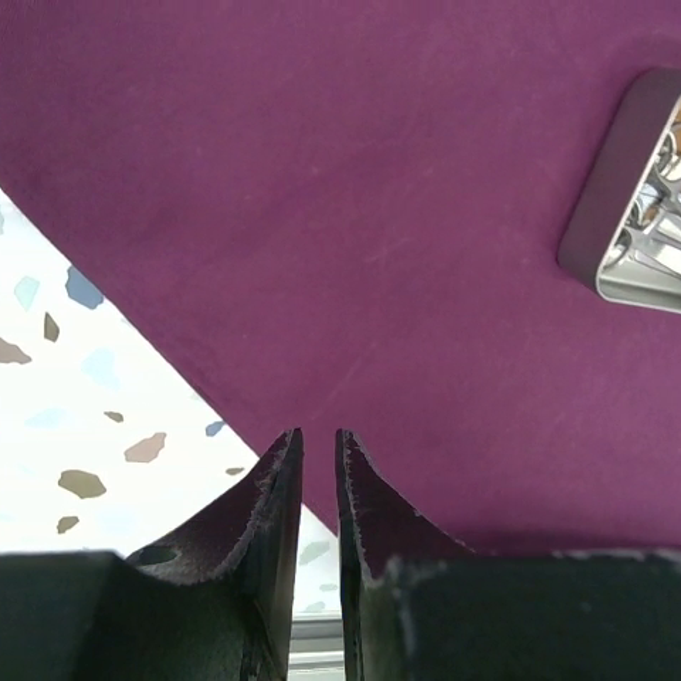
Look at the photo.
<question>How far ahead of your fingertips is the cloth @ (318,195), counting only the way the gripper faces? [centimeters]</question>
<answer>9.8 centimetres</answer>
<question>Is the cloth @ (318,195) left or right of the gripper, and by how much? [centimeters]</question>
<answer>left: 0.3 centimetres</answer>
